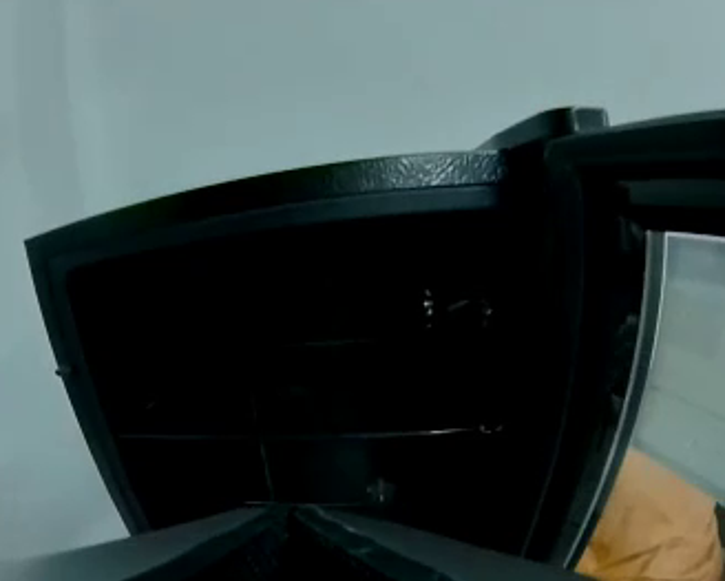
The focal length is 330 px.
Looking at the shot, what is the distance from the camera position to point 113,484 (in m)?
0.217

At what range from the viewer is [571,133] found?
5.81 inches

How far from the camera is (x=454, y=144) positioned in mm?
516

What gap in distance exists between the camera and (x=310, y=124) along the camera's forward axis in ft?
1.657

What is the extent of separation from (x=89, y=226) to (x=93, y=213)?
408mm

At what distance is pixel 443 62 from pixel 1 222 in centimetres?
77.6

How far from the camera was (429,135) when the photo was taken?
0.512 m

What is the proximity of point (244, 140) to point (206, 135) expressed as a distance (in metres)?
0.066

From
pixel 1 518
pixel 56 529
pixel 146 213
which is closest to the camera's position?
pixel 146 213

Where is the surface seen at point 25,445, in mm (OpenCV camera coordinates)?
(-569, 247, 351)

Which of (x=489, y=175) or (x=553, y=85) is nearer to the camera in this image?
(x=489, y=175)

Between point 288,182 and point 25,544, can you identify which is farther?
point 25,544

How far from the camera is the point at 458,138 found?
0.513 meters

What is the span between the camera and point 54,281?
18.6 cm

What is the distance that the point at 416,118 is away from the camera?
507mm

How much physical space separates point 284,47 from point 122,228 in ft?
1.505

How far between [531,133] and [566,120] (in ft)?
0.077

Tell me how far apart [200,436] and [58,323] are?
0.476ft

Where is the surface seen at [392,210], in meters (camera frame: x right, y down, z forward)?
(0.017, -0.045, 0.192)

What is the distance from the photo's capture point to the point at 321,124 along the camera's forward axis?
506mm

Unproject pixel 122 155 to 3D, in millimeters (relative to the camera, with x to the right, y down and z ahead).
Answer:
(-409, -259, 492)

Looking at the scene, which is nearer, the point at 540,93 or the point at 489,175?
the point at 489,175

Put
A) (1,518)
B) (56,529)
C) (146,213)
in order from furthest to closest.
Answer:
(56,529), (1,518), (146,213)
